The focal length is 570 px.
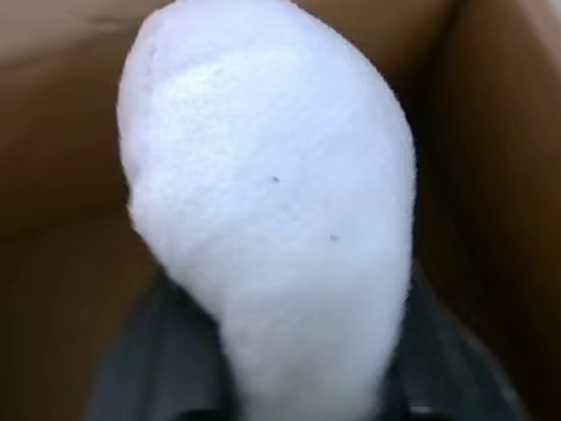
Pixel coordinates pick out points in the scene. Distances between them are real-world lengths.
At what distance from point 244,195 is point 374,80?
2.5 centimetres

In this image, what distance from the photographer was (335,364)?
58mm

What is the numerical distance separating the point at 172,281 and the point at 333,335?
0.068 feet

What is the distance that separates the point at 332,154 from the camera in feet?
0.199

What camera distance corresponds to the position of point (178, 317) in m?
0.062

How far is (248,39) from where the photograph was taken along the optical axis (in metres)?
0.065

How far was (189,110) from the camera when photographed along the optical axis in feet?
0.202

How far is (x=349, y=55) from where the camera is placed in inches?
2.74

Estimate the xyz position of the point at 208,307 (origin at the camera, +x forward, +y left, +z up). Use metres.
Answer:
(0.060, 0.008, -0.010)

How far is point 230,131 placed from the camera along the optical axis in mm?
60

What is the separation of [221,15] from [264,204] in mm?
27

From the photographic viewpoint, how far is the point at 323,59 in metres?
0.066

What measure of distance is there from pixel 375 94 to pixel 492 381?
3.4 centimetres

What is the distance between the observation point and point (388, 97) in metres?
0.072

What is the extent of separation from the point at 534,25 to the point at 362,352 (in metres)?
0.083

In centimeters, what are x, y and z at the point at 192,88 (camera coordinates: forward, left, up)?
(6.2, 1.0, 1.4)

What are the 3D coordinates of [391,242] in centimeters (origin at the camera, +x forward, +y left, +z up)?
(6.2, -1.2, -0.3)
